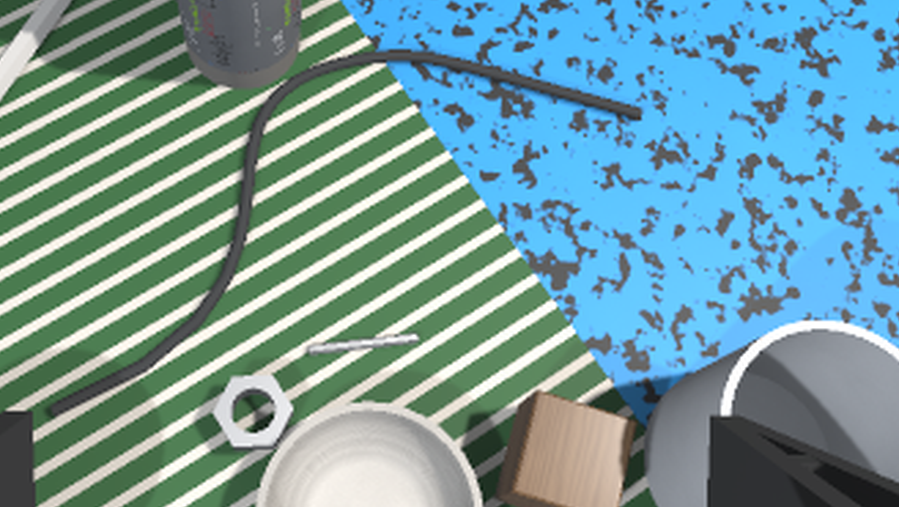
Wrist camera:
The cube at (565, 461) lies to the gripper's right.
The nut at (242, 390) lies roughly ten inches from the fingertips.
The approach depth from the fingertips to the cube at (565, 461) is about eight inches.
As shown by the wrist cam, the gripper reaches the pencil at (1, 78) in aim by moving up.
